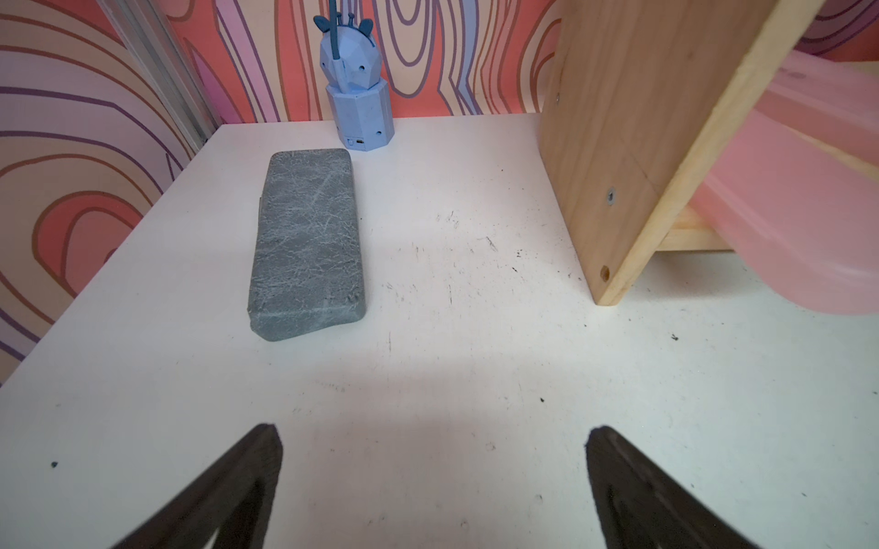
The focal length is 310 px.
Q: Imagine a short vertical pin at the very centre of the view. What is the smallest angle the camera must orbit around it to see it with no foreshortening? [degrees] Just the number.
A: 51
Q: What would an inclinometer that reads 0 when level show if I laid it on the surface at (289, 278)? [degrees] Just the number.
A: 11
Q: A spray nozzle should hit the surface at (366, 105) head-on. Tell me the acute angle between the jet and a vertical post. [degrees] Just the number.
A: 87
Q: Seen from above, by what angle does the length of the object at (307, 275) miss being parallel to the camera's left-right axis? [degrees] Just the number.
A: 77
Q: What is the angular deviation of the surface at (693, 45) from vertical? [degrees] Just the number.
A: 0
